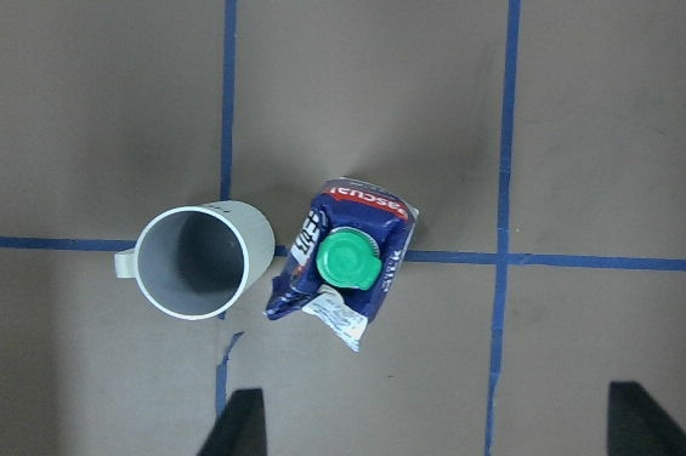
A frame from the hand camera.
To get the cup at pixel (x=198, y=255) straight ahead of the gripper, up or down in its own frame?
Down
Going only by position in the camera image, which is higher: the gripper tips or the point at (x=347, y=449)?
The gripper tips
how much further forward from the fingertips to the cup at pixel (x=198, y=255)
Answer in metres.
0.340 metres
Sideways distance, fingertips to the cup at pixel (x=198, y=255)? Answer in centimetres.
Left by 18.4 centimetres
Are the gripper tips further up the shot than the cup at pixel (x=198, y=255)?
No
